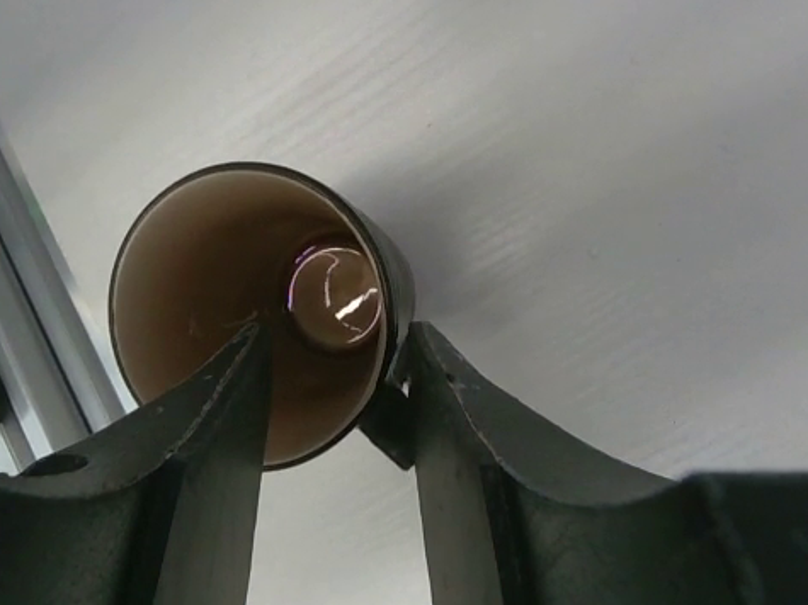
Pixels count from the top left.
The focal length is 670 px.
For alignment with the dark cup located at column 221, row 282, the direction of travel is left.
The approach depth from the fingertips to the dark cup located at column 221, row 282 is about 33 millimetres.
